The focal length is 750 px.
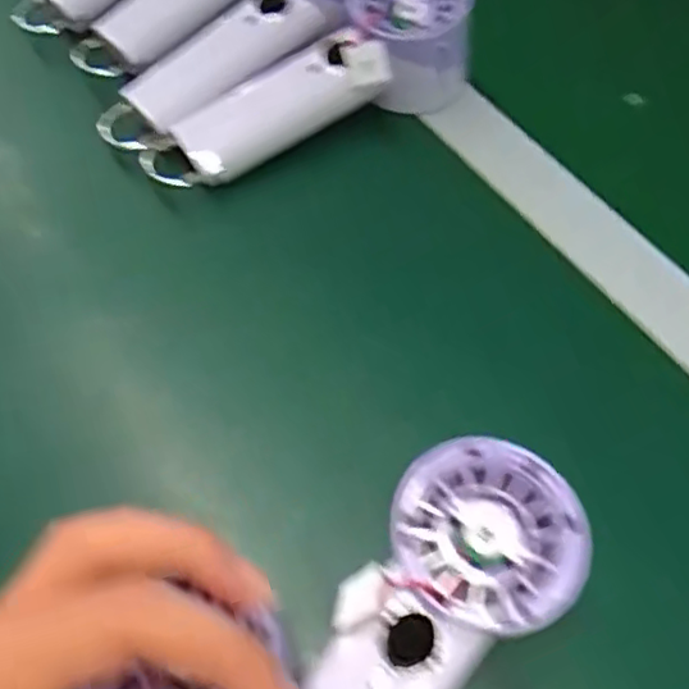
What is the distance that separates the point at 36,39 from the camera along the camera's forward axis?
467 millimetres

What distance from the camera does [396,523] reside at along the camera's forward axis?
0.885ft

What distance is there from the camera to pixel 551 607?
256 millimetres

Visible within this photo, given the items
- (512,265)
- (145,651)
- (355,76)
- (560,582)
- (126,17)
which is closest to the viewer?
(145,651)

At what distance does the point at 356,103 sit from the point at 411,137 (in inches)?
1.50

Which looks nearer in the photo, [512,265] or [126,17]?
[126,17]

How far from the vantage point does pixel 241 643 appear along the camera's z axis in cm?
18.6

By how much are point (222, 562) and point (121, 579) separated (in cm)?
2.7

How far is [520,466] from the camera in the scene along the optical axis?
0.909 feet

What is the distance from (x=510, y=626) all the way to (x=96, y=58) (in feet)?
1.24

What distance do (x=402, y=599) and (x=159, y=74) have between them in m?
0.31

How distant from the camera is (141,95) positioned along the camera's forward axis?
41.7cm

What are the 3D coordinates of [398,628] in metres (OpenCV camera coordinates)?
(0.019, 0.099, 0.269)

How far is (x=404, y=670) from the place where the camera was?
0.865 feet

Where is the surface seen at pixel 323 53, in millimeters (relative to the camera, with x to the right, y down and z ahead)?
(-11, -156, 397)

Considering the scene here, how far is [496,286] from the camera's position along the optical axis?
49.9cm

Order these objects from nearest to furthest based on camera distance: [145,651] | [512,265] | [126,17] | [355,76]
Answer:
[145,651], [355,76], [126,17], [512,265]

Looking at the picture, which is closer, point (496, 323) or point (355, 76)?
point (355, 76)

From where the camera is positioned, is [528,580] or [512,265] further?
[512,265]

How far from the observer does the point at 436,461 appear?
10.82 inches

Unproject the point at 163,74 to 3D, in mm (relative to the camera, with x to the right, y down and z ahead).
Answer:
(-102, -152, 414)

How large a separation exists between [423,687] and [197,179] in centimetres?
26.3

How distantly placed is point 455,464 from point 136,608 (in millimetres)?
131
